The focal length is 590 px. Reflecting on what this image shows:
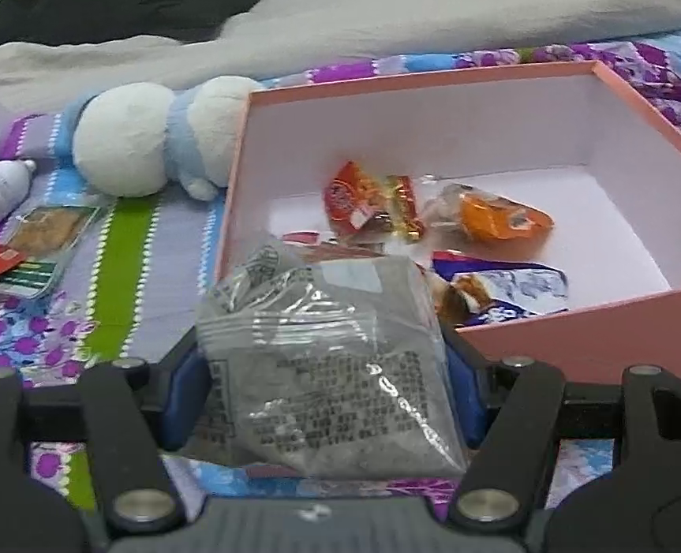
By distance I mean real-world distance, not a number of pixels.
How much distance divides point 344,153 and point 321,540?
513 millimetres

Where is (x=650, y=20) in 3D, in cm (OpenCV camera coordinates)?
(52.4, -40.6, 81.0)

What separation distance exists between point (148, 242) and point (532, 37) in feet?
1.930

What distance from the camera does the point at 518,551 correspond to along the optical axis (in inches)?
2.09

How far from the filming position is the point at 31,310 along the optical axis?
0.489 m

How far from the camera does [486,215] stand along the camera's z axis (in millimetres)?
456

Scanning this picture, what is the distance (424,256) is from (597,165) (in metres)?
0.214

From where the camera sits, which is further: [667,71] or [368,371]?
[667,71]

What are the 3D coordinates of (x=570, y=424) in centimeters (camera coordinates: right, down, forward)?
(3.8, 2.5, 9.0)

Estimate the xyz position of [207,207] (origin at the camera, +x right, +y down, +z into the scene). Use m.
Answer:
(-0.133, -0.069, 0.577)

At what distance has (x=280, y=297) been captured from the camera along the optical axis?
129 millimetres

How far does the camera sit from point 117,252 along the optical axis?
1.753 ft

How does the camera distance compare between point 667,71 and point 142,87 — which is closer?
point 142,87

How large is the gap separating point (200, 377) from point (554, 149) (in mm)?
527

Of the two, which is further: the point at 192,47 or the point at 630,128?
the point at 192,47

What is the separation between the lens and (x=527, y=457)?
2.77 inches

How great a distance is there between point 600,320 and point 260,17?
0.751m

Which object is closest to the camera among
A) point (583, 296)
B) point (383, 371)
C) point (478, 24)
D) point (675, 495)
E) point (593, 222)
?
point (675, 495)

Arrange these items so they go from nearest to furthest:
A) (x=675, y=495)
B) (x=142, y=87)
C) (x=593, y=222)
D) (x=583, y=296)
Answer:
1. (x=675, y=495)
2. (x=583, y=296)
3. (x=593, y=222)
4. (x=142, y=87)

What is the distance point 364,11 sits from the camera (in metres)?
0.786

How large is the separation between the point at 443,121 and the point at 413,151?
0.138 ft

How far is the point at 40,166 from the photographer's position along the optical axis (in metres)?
0.642

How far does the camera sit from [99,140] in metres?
0.550
